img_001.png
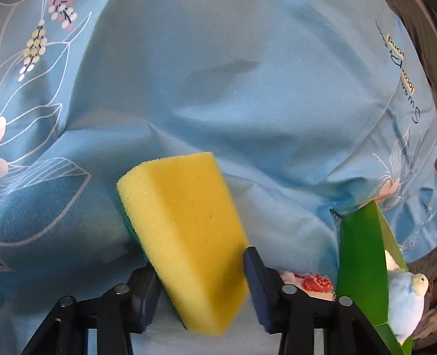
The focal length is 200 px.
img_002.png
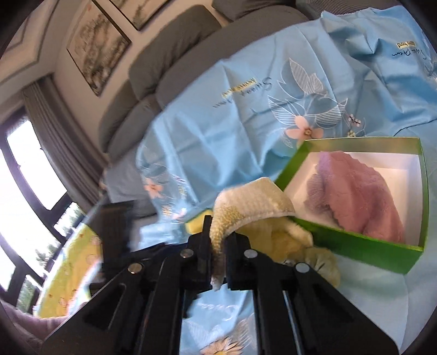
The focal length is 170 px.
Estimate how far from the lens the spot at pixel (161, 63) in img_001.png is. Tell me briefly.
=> It's roughly 127 mm from the lens.
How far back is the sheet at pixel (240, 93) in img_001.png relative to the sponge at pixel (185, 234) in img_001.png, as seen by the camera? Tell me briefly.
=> 76 mm.
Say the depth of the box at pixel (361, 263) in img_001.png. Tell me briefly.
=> About 177 mm.
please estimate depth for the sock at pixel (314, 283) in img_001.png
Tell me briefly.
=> Depth: 124 mm.
